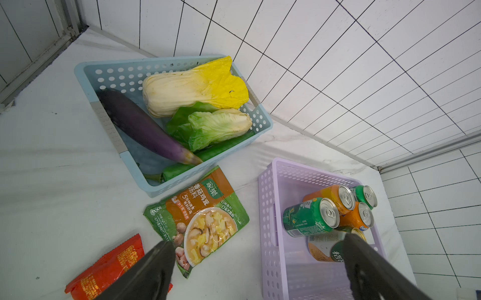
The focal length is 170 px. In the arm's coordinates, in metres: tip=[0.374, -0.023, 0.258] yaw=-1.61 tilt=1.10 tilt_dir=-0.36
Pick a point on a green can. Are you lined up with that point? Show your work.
Green can: pixel (311, 218)
Going straight down, the gripper lands at: (171, 255)
Error right in the image ≈ 0.232 m
Error up in the image ≈ 0.059 m
Image right, in the arm's axes = (cos(yaw), sin(yaw)) = (cos(-1.61), sin(-1.61)) = (-0.039, -0.999)
Image up, in the arm's axes = (-sin(yaw), cos(yaw)) = (0.999, -0.039)
Move = error right * image right + error up * image up = 0.232 * (-0.039, -0.999) + 0.059 * (0.999, -0.039) = (0.050, -0.234) m
New position = tip + move = (0.374, -0.023) + (0.050, -0.234) = (0.424, -0.257) m
Distance to move = sqrt(0.050^2 + (-0.234)^2) = 0.239 m
Lined up (within 0.02 m)? 0.239 >= 0.02, so no
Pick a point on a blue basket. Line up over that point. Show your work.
Blue basket: pixel (121, 75)
Going straight down, the gripper lands at: (171, 255)
Error right in the image ≈ -0.145 m
Error up in the image ≈ 0.245 m
Image right, in the arm's axes = (cos(yaw), sin(yaw)) = (cos(-1.61), sin(-1.61)) = (-0.039, -0.999)
Image up, in the arm's axes = (-sin(yaw), cos(yaw)) = (0.999, -0.039)
Move = error right * image right + error up * image up = -0.145 * (-0.039, -0.999) + 0.245 * (0.999, -0.039) = (0.250, 0.135) m
New position = tip + move = (0.374, -0.023) + (0.250, 0.135) = (0.624, 0.112) m
Distance to move = sqrt(0.250^2 + 0.135^2) = 0.284 m
Lined up before moving (within 0.02 m)? 0.284 >= 0.02, so no
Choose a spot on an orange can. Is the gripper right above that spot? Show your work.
Orange can: pixel (338, 193)
Going straight down, the gripper lands at: (171, 255)
Error right in the image ≈ 0.312 m
Error up in the image ≈ 0.114 m
Image right, in the arm's axes = (cos(yaw), sin(yaw)) = (cos(-1.61), sin(-1.61)) = (-0.039, -0.999)
Image up, in the arm's axes = (-sin(yaw), cos(yaw)) = (0.999, -0.039)
Move = error right * image right + error up * image up = 0.312 * (-0.039, -0.999) + 0.114 * (0.999, -0.039) = (0.102, -0.316) m
New position = tip + move = (0.374, -0.023) + (0.102, -0.316) = (0.476, -0.339) m
Distance to move = sqrt(0.102^2 + (-0.316)^2) = 0.332 m
Lined up (within 0.02 m)? 0.332 >= 0.02, so no
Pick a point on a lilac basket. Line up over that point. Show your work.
Lilac basket: pixel (298, 277)
Going straight down, the gripper lands at: (171, 255)
Error right in the image ≈ 0.274 m
Error up in the image ≈ -0.038 m
Image right, in the arm's axes = (cos(yaw), sin(yaw)) = (cos(-1.61), sin(-1.61)) = (-0.039, -0.999)
Image up, in the arm's axes = (-sin(yaw), cos(yaw)) = (0.999, -0.039)
Move = error right * image right + error up * image up = 0.274 * (-0.039, -0.999) + (-0.038) * (0.999, -0.039) = (-0.049, -0.272) m
New position = tip + move = (0.374, -0.023) + (-0.049, -0.272) = (0.325, -0.295) m
Distance to move = sqrt((-0.049)^2 + (-0.272)^2) = 0.276 m
Lined up before moving (within 0.02 m)? 0.276 >= 0.02, so no
